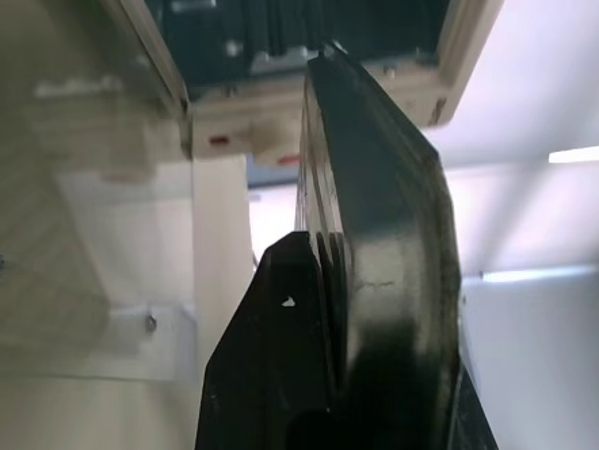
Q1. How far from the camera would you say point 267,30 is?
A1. It's about 30cm away.

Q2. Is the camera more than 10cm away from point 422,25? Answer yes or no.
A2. yes

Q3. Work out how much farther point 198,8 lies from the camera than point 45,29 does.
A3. Estimated 11cm.

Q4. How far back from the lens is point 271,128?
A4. I'd say 31cm.

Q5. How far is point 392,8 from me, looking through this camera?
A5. It's roughly 30cm from the lens.

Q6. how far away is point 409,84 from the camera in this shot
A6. Estimated at 30cm.

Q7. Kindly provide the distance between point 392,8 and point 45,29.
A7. Around 19cm, point to point.

